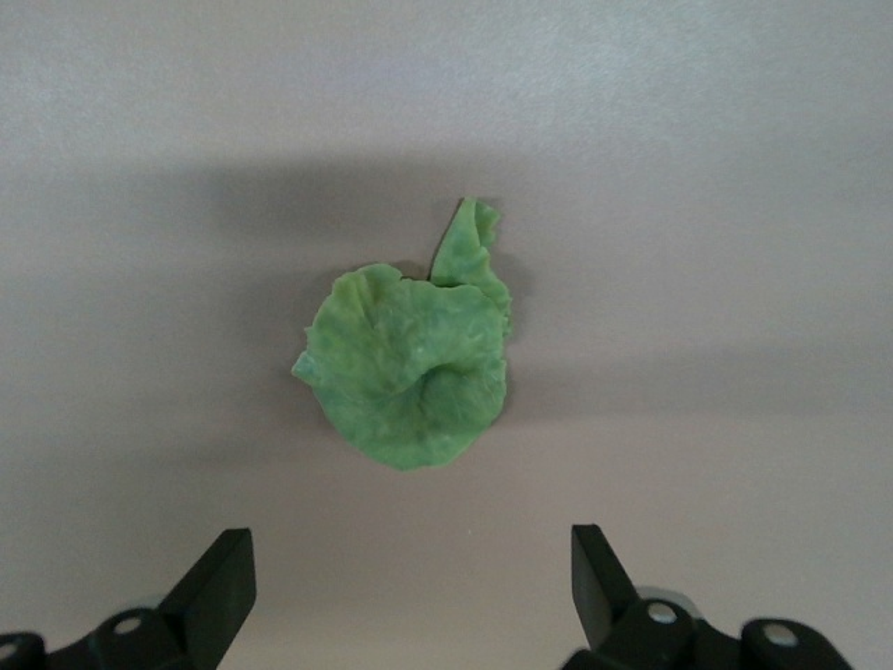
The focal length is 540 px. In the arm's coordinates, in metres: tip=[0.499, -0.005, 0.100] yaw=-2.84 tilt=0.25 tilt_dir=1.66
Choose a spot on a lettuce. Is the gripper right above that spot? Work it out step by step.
Lettuce: at (413, 352)
Going straight down, the gripper lands at: (435, 389)
Offset right in the picture ~ -0.008 m
Offset up in the picture ~ 0.025 m
Picture right, in the arm's axes = (cos(yaw), sin(yaw)) = (cos(-2.84), sin(-2.84)) = (-0.955, -0.297)
Picture up, in the arm's axes = (-sin(yaw), cos(yaw)) = (0.297, -0.955)
Move = offset right * picture right + offset up * picture up = -0.008 * (-0.955, -0.297) + 0.025 * (0.297, -0.955) = (0.015, -0.021) m
Target = tip + move = (0.499, -0.005) + (0.015, -0.021) = (0.514, -0.026) m
Length of the move = sqrt(0.015**2 + (-0.021)**2) = 0.026 m
Lined up (within 0.02 m)? 0.026 >= 0.02, so no
